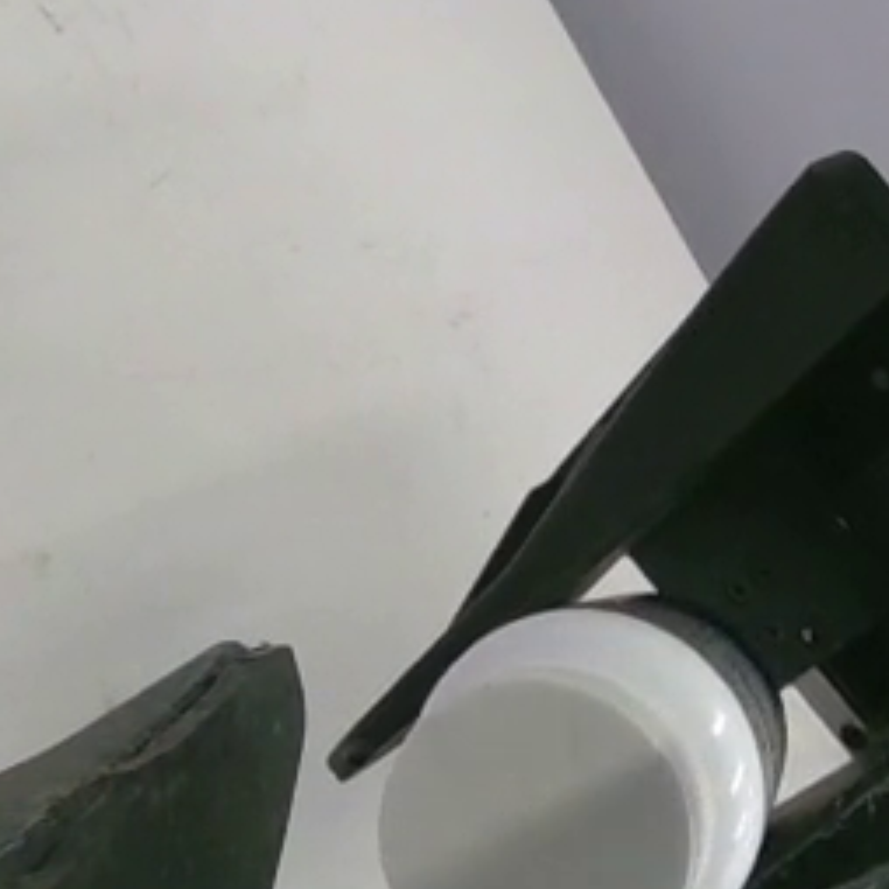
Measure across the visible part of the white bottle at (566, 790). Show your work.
Physical span ≈ 4.4 cm
Edge pixels: (422, 718), (744, 879)
Span in the image = √((744 − 422)² + (879 − 718)²) = 360 px
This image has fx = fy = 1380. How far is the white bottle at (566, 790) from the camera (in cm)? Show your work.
Depth = focal length × physical span ÷ span in the image = 1380 × 4.4 ÷ 360 = 16.9 cm
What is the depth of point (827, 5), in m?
0.674
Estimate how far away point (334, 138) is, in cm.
56.3
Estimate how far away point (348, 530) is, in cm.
49.5
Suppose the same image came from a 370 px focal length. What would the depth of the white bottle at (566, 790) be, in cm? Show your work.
Depth = focal length × physical span ÷ span in the image = 370 × 4.4 ÷ 360 = 4.5 cm
